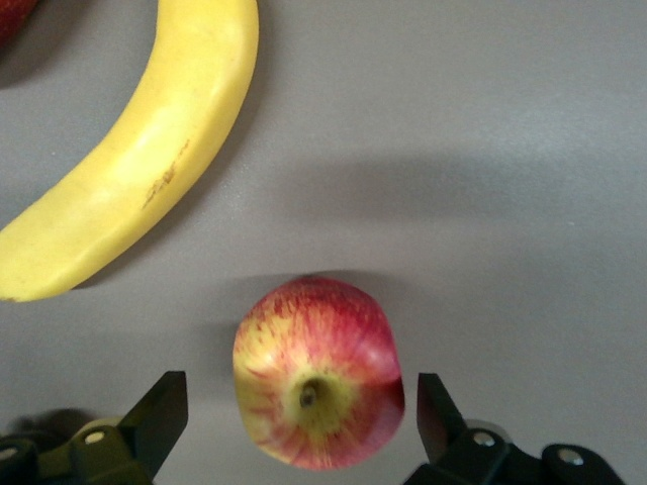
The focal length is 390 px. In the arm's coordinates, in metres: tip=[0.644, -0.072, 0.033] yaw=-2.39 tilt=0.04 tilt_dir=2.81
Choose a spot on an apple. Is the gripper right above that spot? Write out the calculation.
Apple: at (318, 375)
Spot straight below the gripper: (302, 394)
Gap right in the image ≈ 0.007 m
Gap up in the image ≈ 0.019 m
Image right, in the arm's axes = (cos(yaw), sin(yaw)) = (cos(-2.39), sin(-2.39)) = (-0.731, -0.683)
Image up, in the arm's axes = (-sin(yaw), cos(yaw)) = (0.683, -0.731)
Move = gap right * image right + gap up * image up = 0.007 * (-0.731, -0.683) + 0.019 * (0.683, -0.731) = (0.008, -0.019) m
Target = tip + move = (0.644, -0.072) + (0.008, -0.019) = (0.652, -0.091) m
Distance to move = sqrt(0.008^2 + (-0.019)^2) = 0.021 m
Lined up (within 0.02 m)? 0.021 >= 0.02, so no
